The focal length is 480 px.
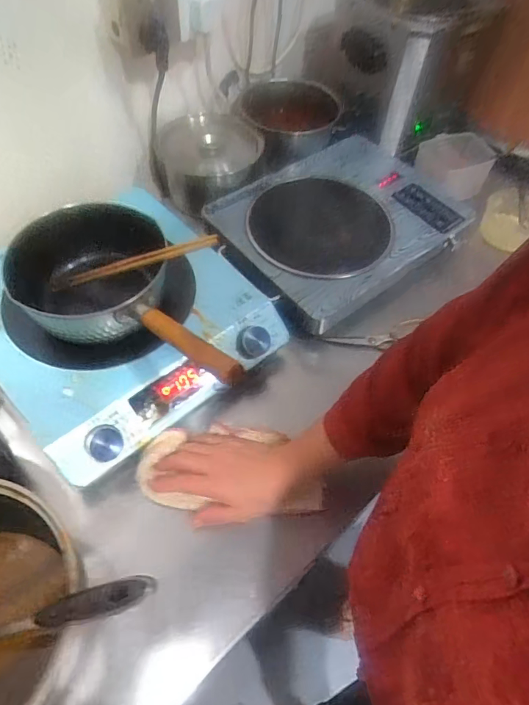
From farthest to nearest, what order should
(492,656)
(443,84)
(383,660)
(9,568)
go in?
(443,84) > (9,568) > (383,660) > (492,656)

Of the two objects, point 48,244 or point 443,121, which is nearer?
point 48,244

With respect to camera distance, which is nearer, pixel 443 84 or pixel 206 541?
pixel 206 541

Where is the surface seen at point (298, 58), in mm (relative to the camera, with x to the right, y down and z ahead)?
(69, -592, 966)

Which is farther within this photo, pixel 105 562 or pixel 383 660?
pixel 105 562

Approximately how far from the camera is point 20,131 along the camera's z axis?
0.705 meters

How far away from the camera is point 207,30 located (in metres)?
0.706

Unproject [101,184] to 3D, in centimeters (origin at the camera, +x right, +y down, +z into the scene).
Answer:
(-28.9, -29.9, 85.3)

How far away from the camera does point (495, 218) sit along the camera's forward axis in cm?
82.0

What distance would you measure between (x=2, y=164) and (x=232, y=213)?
1.192 feet

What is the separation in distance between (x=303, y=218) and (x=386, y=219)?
128mm

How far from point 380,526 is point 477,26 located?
2.591 ft

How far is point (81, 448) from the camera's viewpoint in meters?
0.541

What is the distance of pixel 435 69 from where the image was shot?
2.553 feet

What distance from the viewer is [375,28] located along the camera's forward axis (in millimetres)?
810

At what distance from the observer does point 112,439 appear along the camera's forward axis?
53.9cm

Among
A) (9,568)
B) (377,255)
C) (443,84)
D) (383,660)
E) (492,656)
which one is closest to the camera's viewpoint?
(492,656)

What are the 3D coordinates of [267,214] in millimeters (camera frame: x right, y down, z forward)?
(4, -218, 756)

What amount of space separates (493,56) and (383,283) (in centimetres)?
45.5

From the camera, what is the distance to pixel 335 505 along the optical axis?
0.559m

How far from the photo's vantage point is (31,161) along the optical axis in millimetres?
767

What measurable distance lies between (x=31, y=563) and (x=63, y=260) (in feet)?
1.165

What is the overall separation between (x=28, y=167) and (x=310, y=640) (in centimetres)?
115.5
